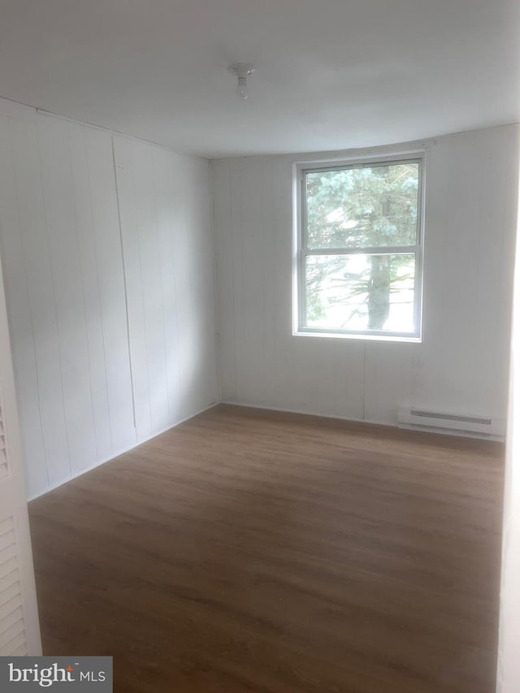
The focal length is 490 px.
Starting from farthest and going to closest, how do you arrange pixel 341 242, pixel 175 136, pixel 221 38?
1. pixel 341 242
2. pixel 175 136
3. pixel 221 38

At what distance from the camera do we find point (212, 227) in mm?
4824

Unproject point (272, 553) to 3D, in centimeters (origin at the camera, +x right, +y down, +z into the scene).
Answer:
(6, 105, 251)

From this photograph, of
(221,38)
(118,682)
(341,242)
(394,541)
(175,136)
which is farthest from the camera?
(341,242)

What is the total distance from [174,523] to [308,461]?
1170 millimetres

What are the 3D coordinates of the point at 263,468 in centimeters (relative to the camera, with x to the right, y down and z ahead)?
(3, 87, 351)

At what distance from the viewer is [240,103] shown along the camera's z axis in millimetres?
2938

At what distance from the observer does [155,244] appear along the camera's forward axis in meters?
4.05

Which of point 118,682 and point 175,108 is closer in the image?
point 118,682

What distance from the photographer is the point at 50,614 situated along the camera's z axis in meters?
2.11

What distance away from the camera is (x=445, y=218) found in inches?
153

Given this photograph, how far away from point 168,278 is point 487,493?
290 cm

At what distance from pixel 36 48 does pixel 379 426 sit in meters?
3.60

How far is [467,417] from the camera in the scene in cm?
400

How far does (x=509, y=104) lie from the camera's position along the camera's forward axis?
3.06m

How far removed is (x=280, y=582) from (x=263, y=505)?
2.34 feet

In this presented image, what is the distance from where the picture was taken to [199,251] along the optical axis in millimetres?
4637

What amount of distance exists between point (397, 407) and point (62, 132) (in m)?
3.34

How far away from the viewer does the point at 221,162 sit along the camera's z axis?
468 centimetres

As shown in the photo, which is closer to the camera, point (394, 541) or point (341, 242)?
point (394, 541)

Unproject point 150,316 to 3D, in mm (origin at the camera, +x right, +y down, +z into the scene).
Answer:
(-897, -247, 4051)

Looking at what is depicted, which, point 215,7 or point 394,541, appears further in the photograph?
point 394,541

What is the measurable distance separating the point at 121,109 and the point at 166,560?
2618 mm
